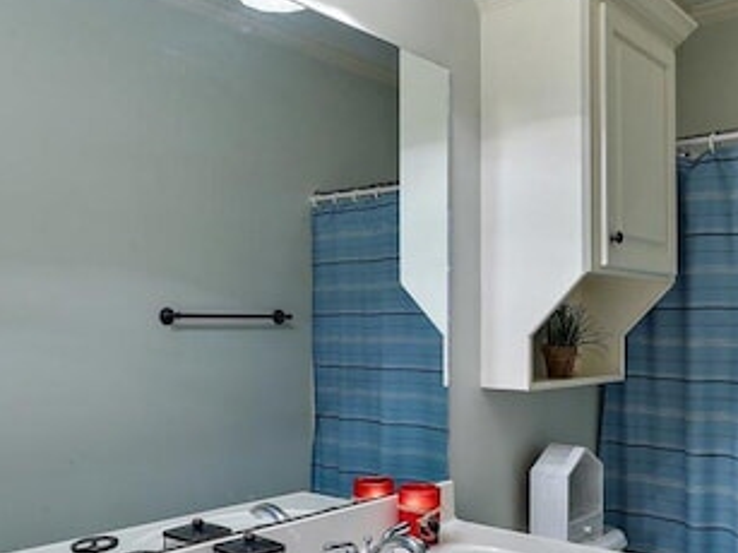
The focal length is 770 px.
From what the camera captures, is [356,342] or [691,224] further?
[691,224]

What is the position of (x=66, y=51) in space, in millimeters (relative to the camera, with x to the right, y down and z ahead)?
(-465, -342, 1209)

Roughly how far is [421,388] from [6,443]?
3.02ft

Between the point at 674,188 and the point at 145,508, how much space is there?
160 centimetres

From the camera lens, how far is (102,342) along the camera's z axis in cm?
123

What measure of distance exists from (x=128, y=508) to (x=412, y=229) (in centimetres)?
87

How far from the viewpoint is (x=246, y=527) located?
1.38m

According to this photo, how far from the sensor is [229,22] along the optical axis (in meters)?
1.44

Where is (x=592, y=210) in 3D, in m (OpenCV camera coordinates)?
(0.51, -0.15, 1.77)

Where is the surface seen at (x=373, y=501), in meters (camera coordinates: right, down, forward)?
(0.01, 0.48, 1.61)

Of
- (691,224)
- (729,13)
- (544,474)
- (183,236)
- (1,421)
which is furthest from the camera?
(729,13)

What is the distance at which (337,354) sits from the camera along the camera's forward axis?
1607 millimetres

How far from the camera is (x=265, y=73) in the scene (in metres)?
1.51

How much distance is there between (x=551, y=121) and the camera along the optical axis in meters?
1.81

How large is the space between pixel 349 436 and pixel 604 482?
1.16 m

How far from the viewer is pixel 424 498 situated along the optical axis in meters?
1.61

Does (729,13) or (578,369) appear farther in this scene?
(729,13)

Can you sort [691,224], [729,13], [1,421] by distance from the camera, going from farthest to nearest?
[729,13], [691,224], [1,421]

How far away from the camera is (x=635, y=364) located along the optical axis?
7.98 ft

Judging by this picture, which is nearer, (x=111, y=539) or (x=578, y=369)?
(x=111, y=539)

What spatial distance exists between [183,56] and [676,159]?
62.8 inches

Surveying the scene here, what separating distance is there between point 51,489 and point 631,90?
157cm

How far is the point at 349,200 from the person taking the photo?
165 centimetres
